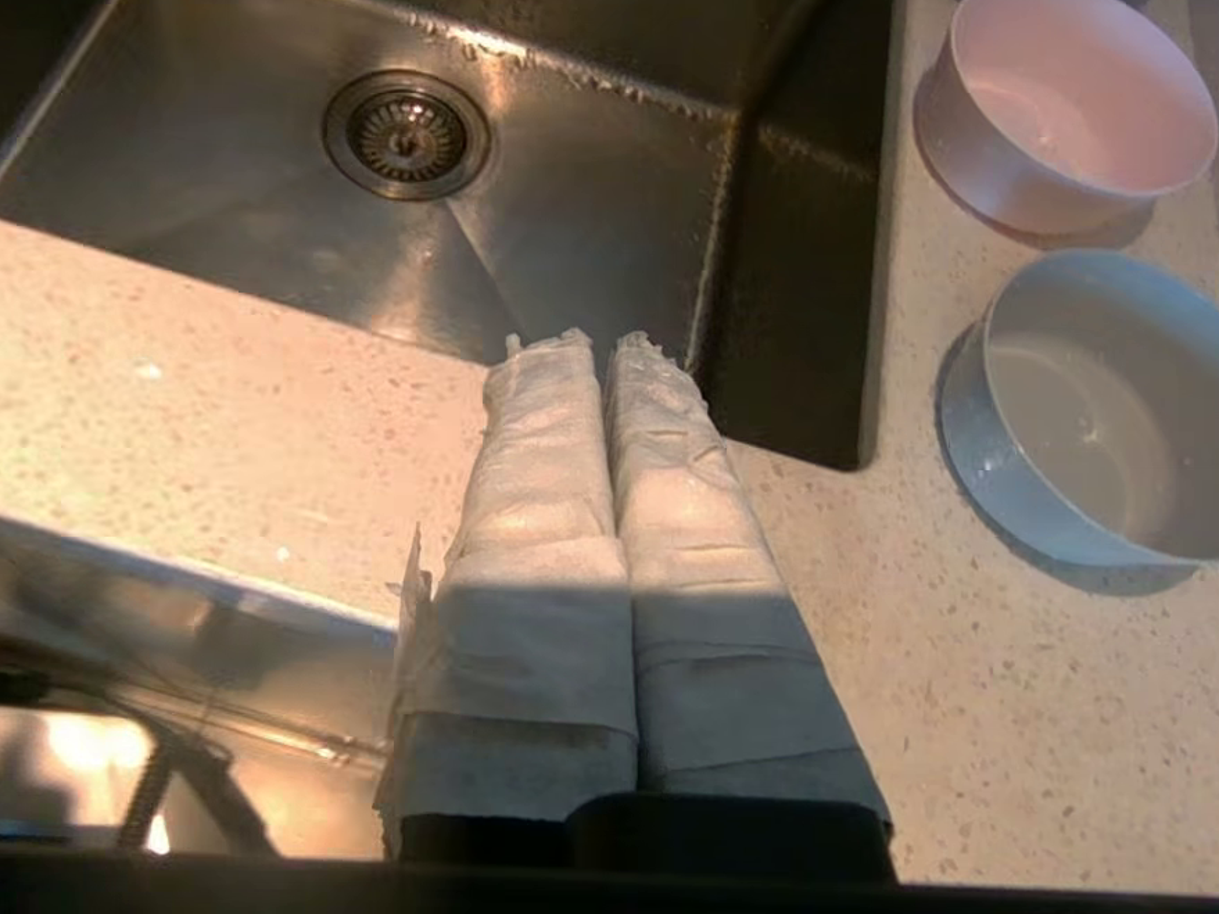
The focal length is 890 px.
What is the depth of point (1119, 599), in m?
0.33
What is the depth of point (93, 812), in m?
0.76
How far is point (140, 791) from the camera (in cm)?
77.1
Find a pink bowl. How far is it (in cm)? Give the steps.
Position in the image: (1068, 125)
Opposite edges: (940, 54), (1198, 178)
Size in pixels = sqrt((1198 - 940)^2 + (178 - 54)^2) = 286 px
Actual size: about 12.3 cm
Depth = focal length * actual size / size in pixels = 890 * 12.3 / 286 = 38.3 cm
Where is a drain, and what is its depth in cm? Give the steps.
Position in the image: (402, 121)
Opposite edges: (323, 135), (488, 135)
Size in pixels = 488 - 323 = 165 px
Actual size: about 11.8 cm
Depth = focal length * actual size / size in pixels = 890 * 11.8 / 165 = 63.6 cm
